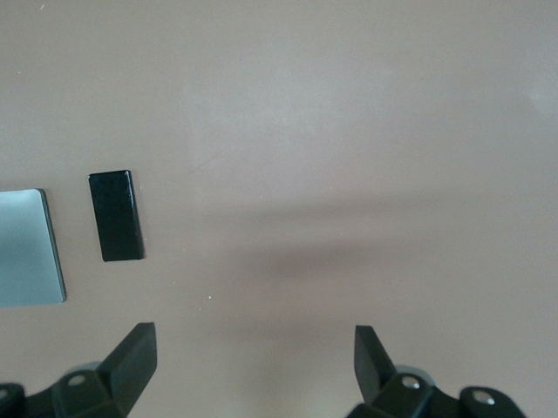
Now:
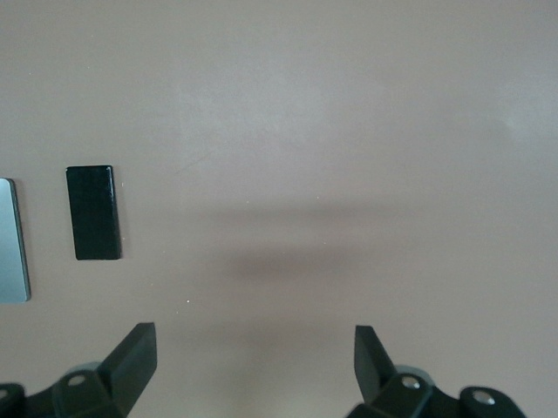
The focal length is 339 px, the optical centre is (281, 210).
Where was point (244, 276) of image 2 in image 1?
[262, 271]
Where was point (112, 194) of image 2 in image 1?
[131, 198]
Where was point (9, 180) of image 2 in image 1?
[39, 190]
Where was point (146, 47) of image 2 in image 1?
[153, 53]
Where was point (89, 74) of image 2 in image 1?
[103, 84]
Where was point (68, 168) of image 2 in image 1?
[90, 175]
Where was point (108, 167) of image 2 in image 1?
[126, 172]
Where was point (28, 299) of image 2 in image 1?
[64, 300]
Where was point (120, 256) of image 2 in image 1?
[143, 256]
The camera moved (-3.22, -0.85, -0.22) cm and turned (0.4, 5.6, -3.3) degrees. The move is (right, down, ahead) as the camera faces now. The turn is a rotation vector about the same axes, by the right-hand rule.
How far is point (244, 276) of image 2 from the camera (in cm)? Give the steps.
In image 1: (262, 271)
Lens distortion: small
With the camera's turn undone = (262, 271) rotated by (-0.4, -5.6, 3.3) degrees = (225, 272)
Parallax in x = 225 − 244 = -19 px
Pixels from centre = 225 − 281 = -56 px
Depth = (focal length × move right − pixels from centre × move ahead) ÷ parallax = (339 × (-3.22) − (-56) × (-0.22)) ÷ (-19) = (-1091.58 − 12.32) ÷ (-19) = -1103.9 ÷ (-19) = 58.1 cm
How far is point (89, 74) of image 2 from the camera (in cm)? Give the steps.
In image 1: (103, 84)
Lens distortion: small
With the camera's turn undone = (103, 84) rotated by (-0.4, -5.6, 3.3) degrees = (67, 68)
Parallax in x = 67 − 89 = -22 px
Pixels from centre = 67 − 281 = -214 px
Depth = (focal length × move right − pixels from centre × move ahead) ÷ parallax = (339 × (-3.22) − (-214) × (-0.22)) ÷ (-22) = (-1091.58 − 47.08) ÷ (-22) = -1138.66 ÷ (-22) = 51.8 cm
